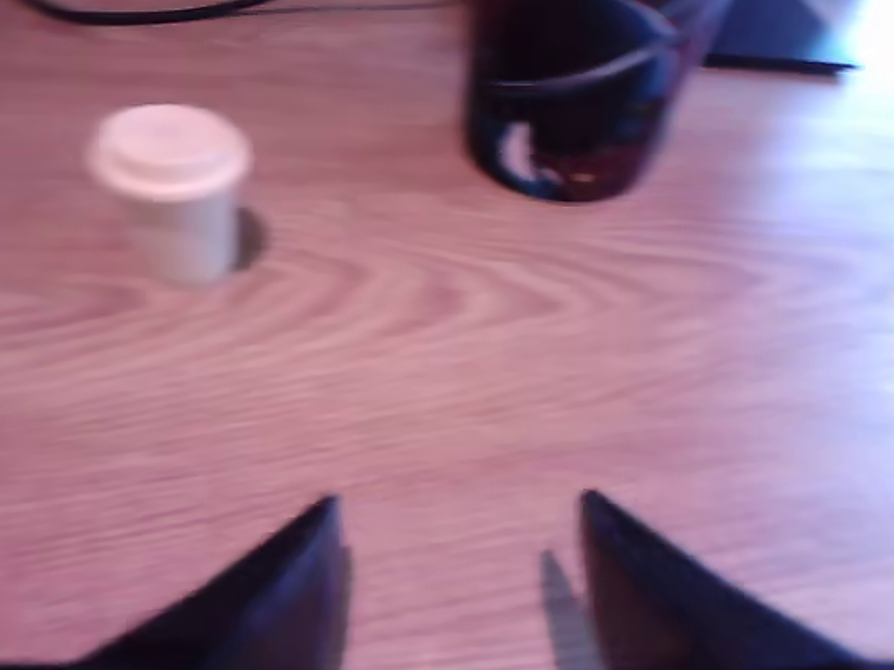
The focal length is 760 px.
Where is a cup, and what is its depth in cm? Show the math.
Position in the image: (173, 162)
Opposite edges: (153, 270), (179, 104)
Size in pixels = sqrt((179 - 153)^2 + (270 - 104)^2) = 168 px
Physical size: about 4.6 cm
Depth = focal length * physical size / size in pixels = 760 * 4.6 / 168 = 20.8 cm
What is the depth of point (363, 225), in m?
0.25
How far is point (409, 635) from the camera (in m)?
0.16
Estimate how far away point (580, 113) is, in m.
0.24
